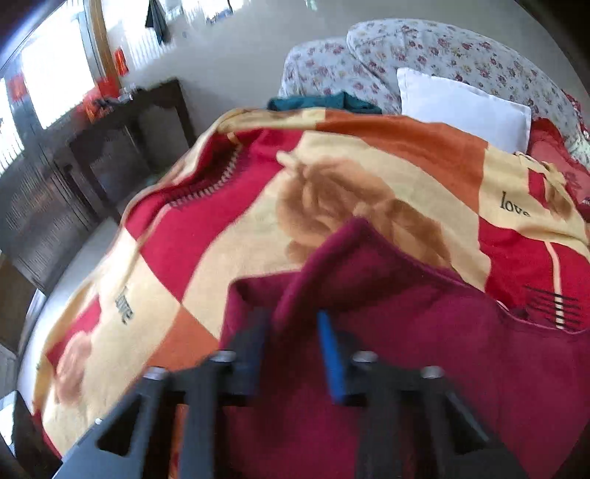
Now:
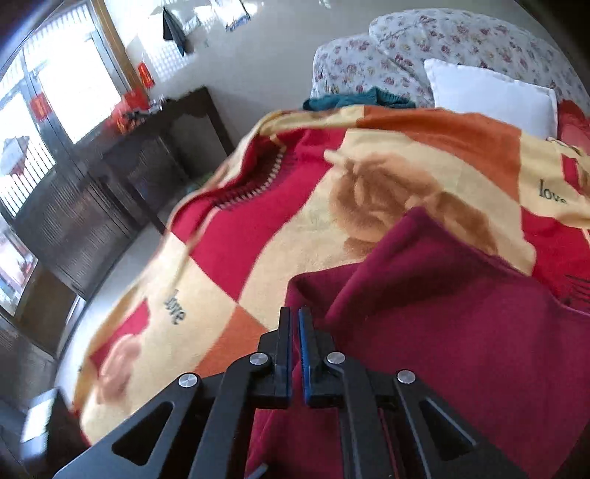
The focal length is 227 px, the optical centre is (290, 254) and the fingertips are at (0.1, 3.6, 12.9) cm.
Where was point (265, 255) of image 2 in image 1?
[209, 256]
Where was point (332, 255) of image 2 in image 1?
[273, 259]
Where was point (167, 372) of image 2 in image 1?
[116, 371]
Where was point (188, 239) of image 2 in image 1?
[140, 236]
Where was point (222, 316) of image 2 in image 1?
[167, 316]
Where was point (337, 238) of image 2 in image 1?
[281, 242]
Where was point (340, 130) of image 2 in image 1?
[297, 132]
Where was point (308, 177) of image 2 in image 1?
[261, 178]
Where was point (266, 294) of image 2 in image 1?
[208, 296]
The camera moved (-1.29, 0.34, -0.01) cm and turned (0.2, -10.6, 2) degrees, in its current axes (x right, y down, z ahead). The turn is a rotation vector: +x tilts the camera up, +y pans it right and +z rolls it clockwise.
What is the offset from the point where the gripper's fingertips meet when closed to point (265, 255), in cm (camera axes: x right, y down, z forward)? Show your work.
Match in image 1: (209, 256)
Lens distortion: too large to triangulate
Depth by eye ≈ 19.7 cm
Right of the camera = (x - centre x) · depth / focal length = (265 - 290) · 19.7 / 227 = -2.2 cm
Down from the camera = (y - centre y) · depth / focal length = (255 - 254) · 19.7 / 227 = 0.1 cm
From the fingertips = (right, down, depth) - fingertips = (-2.2, 0.1, 19.7) - (0.1, 3.6, 12.9) = (-2.3, -3.5, 6.8) cm
Is that point where the fingertips would close? no
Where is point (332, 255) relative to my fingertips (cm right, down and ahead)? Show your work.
Match in image 1: (273, 259)
Lens distortion: small
With the camera's turn undone = (273, 259) rotated by (-0.2, 10.6, -2) degrees = (315, 260)
Disparity in x = 315 - 332 = -17 px
Pixels from centre = 315 - 290 = 25 px
Depth = (focal length · move right - pixels from centre · move ahead) / disparity = (227 · (-1.29) - 25 · (-0.01)) / (-17) = (-292.83 - (-0.25)) / (-17) = -292.58 / (-17) = 17.2 cm
Right of the camera = (x - centre x) · depth / focal length = (332 - 290) · 17.2 / 227 = 3.2 cm
Down from the camera = (y - centre y) · depth / focal length = (255 - 254) · 17.2 / 227 = 0.1 cm
From the fingertips = (right, down, depth) - fingertips = (3.2, 0.1, 17.2) - (0.1, 3.6, 12.9) = (3.1, -3.5, 4.3) cm
Is that point where the fingertips would close? no
